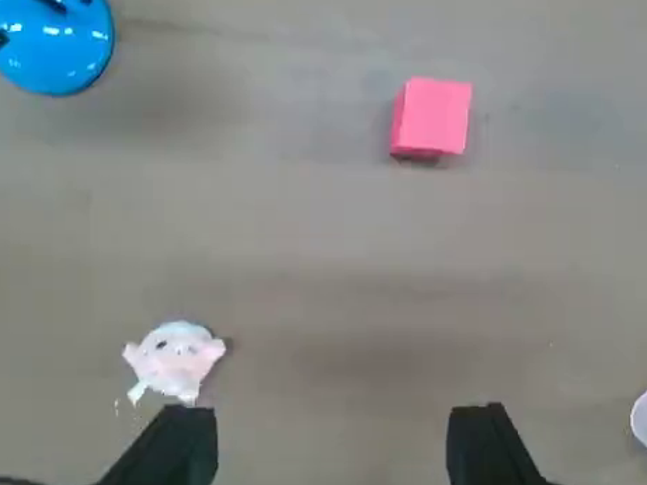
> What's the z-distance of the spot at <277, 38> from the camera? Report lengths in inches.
23.6in.
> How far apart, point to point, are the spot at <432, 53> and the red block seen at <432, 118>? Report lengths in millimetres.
150mm.
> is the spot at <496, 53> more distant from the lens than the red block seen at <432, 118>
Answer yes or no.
Yes.
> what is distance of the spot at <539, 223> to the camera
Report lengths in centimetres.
60.4cm.
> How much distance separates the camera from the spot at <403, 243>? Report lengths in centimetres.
61.9cm.
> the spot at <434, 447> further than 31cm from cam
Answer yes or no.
Yes.
